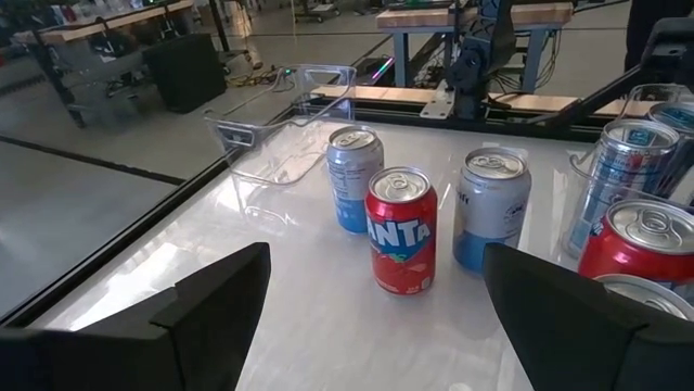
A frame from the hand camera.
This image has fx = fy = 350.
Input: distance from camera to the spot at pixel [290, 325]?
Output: Approx. 0.35 m.
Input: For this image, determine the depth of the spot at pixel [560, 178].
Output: Approx. 0.48 m.
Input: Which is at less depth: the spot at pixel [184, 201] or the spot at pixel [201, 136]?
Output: The spot at pixel [184, 201].
